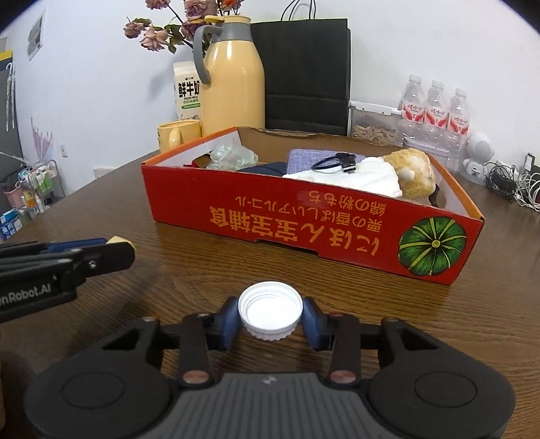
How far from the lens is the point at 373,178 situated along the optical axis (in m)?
0.204

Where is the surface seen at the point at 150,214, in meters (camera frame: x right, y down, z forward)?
(-0.151, -0.037, 0.288)

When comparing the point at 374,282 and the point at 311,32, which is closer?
the point at 374,282

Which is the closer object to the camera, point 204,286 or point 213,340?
point 213,340

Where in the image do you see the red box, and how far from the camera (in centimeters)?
(304,230), 20.6 centimeters

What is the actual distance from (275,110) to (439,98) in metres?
0.419

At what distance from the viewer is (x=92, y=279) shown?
19.1cm

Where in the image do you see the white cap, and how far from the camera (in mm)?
(270,312), 131 mm

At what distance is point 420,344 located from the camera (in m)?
0.072

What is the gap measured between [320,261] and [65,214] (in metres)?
0.395

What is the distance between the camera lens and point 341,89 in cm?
45.1

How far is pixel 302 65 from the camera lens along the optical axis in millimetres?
453

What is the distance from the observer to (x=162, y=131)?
0.443m

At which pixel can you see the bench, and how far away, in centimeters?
(169,287), 18.8 centimeters

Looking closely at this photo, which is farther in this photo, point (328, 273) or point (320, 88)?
point (320, 88)

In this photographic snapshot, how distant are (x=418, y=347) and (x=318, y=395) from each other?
4.7 cm

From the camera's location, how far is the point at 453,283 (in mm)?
186

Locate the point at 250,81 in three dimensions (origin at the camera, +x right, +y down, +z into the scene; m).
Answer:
(-0.039, -0.317, 0.417)

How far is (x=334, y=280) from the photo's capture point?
0.196 meters

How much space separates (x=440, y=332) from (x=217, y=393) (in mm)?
172
